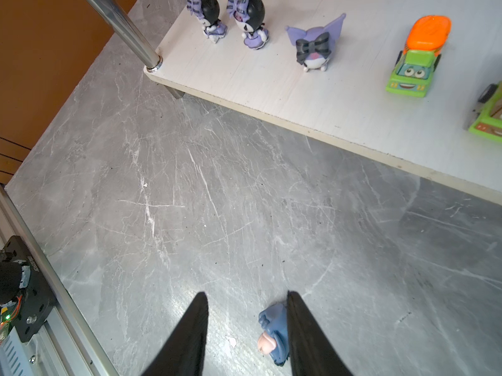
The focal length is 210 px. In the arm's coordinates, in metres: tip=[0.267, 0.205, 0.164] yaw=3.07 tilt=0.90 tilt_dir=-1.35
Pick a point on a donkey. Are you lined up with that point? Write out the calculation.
Donkey: pixel (273, 335)
Going straight down, the gripper lands at: (296, 287)
Error right in the picture: about -0.020 m
Error up in the picture: about -0.038 m
Picture right, in the arm's axes = (cos(yaw), sin(yaw)) = (cos(3.07), sin(3.07)) = (-0.997, 0.072)
Picture up, in the arm's axes = (-sin(yaw), cos(yaw)) = (-0.072, -0.997)
Move = error right * picture right + error up * picture up = -0.020 * (-0.997, 0.072) + (-0.038) * (-0.072, -0.997) = (0.023, 0.036) m
Goal = tip + move = (0.267, 0.205) + (0.023, 0.036) = (0.290, 0.241) m
Distance to move = sqrt(0.023^2 + 0.036^2) = 0.043 m
Lined up (within 0.02 m)? 0.043 >= 0.02, so no
